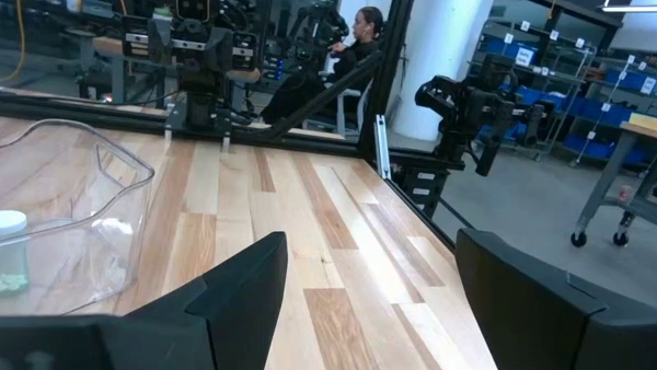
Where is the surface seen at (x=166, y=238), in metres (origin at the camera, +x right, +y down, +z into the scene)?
(-0.179, 0.059, 0.396)

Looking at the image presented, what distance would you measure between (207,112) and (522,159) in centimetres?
451.7

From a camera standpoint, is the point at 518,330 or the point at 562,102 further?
the point at 562,102

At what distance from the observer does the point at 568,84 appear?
384.7 centimetres

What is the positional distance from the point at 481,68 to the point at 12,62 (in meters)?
3.736

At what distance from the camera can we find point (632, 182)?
9.409ft

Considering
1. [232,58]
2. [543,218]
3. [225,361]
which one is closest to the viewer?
[225,361]

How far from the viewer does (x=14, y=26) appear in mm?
2972

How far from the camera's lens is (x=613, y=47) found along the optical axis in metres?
3.635

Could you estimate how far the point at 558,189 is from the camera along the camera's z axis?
354.8 cm

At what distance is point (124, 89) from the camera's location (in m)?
1.899

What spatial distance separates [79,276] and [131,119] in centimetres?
46.4

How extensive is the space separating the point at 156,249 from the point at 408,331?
0.889 feet

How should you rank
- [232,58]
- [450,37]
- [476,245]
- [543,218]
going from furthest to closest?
[450,37], [543,218], [232,58], [476,245]

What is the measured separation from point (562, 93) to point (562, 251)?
241.6 centimetres

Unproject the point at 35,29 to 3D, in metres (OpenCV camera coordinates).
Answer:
(-2.435, -1.298, 2.976)

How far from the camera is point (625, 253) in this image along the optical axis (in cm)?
247.9

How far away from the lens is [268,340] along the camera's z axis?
0.294 ft

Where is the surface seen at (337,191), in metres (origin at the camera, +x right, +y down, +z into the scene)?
(0.017, 0.011, 0.623)

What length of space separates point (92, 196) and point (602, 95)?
4.863 m

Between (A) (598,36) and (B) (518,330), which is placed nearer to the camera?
(B) (518,330)

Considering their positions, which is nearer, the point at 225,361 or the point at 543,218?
the point at 225,361

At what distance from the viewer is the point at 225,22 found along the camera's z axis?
58.1 centimetres
